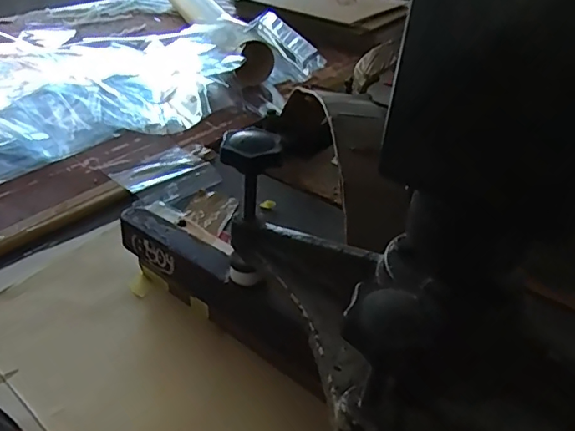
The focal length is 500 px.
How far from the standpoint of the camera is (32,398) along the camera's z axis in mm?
311

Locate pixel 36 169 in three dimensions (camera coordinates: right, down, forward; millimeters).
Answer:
(-279, -51, 538)

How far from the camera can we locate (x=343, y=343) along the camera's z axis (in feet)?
0.787

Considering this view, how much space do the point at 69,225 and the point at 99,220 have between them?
1.08 inches

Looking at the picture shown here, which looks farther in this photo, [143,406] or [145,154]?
[145,154]

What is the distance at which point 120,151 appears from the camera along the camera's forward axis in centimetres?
57.5

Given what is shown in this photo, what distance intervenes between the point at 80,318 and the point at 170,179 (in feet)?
0.665

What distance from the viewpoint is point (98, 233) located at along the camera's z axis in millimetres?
459

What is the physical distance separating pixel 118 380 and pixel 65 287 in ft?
0.370

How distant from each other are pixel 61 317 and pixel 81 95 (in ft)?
1.257

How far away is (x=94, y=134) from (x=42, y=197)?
0.136m

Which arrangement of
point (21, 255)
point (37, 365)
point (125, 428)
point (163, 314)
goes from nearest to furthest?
point (125, 428) < point (37, 365) < point (163, 314) < point (21, 255)

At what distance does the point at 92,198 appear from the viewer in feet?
1.616

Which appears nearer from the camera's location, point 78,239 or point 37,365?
point 37,365

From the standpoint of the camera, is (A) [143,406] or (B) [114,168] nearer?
(A) [143,406]

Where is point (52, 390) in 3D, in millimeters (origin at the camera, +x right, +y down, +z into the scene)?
(-154, 114, 317)

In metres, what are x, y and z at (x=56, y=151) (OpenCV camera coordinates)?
(-0.271, -0.075, 0.569)

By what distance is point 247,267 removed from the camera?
312 mm

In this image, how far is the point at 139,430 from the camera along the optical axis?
0.298m

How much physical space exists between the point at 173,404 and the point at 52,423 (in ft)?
0.241

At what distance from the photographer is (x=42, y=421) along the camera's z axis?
29.8 centimetres

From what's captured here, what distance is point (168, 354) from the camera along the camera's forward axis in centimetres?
35.1

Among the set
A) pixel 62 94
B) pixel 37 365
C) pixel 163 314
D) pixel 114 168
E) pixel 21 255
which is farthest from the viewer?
pixel 62 94
